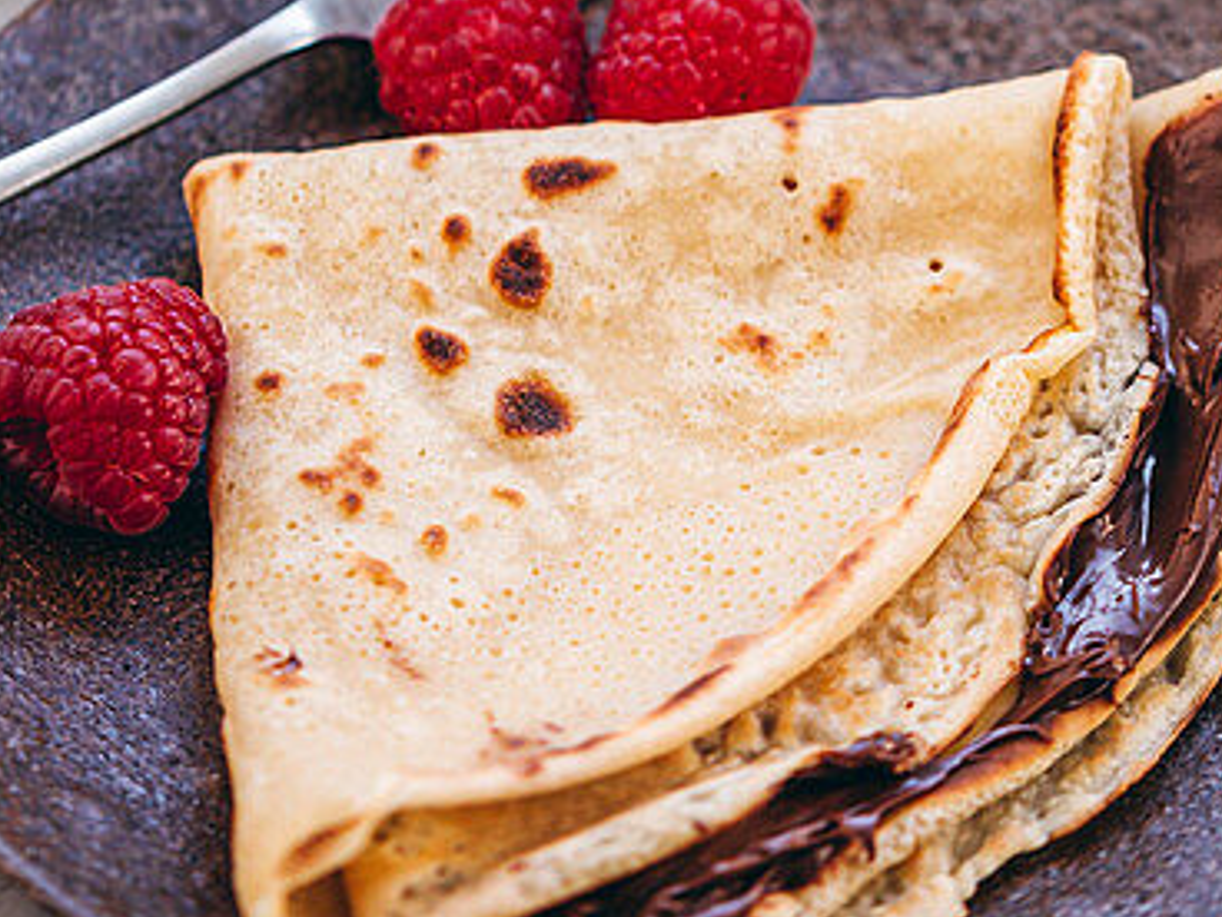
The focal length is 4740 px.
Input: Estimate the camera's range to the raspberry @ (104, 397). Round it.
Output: About 48 centimetres from the camera.
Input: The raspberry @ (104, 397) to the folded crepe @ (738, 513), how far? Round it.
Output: They're about 7 centimetres apart.
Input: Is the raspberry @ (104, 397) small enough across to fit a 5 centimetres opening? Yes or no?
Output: yes
